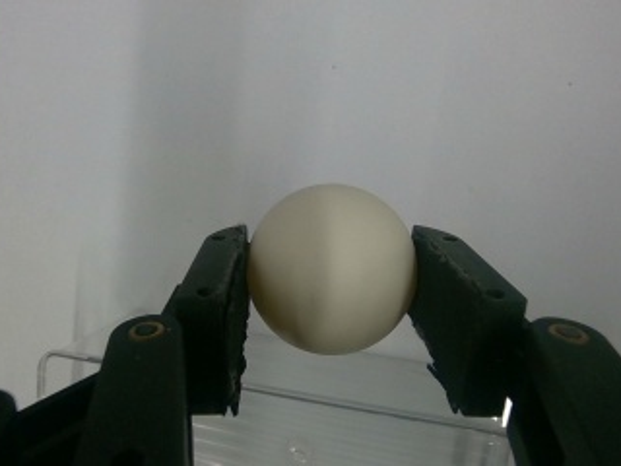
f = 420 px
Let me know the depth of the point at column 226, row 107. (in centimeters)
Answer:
26.1 centimeters
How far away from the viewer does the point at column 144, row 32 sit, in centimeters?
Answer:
26.2 centimeters
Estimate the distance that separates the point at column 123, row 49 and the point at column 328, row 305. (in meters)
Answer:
0.259 meters
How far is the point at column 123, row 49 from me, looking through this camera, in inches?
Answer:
10.5 inches
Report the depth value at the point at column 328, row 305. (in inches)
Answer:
3.2 inches
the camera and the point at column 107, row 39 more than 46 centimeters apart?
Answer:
No
